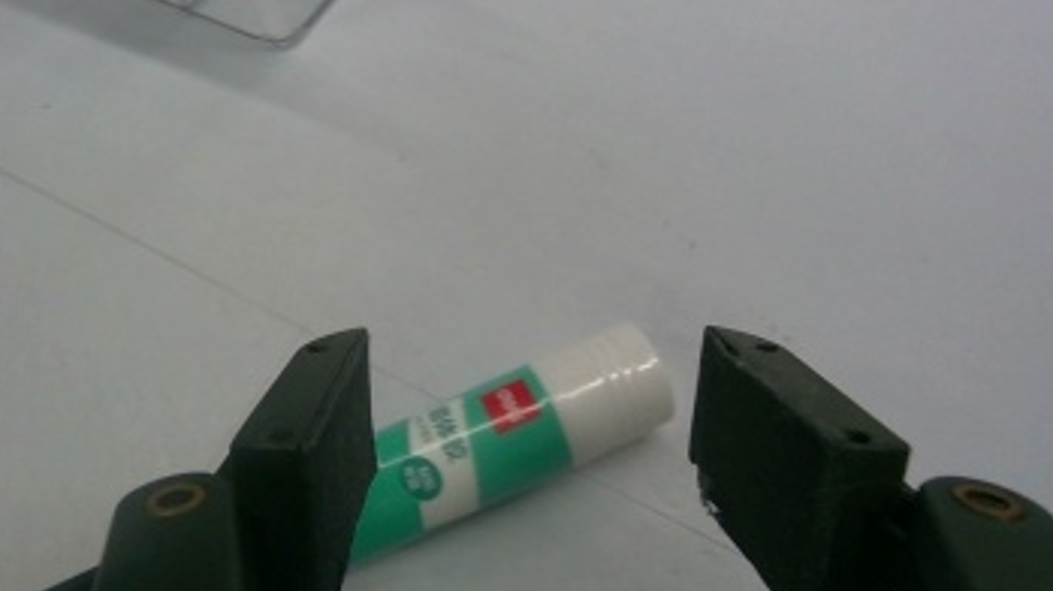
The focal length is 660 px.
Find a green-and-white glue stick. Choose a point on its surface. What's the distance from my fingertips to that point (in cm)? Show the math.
Where the fingertips would meet: at (527, 377), depth: about 11.2 cm
Green-and-white glue stick: at (580, 402), depth: about 14.2 cm
Forward = object depth - fingertip depth = 14.2 - 11.2 = 3.0 cm
Right of the fingertips: about 1.4 cm
Down from the fingertips: about 0.7 cm
Total distance = sqrt(forward^2 + right^2 + down^2) = sqrt(3.0^2 + 1.4^2 + 0.7^2) = 3.4 cm
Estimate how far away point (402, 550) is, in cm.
15.5
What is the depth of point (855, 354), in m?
0.168
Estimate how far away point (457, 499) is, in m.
0.139
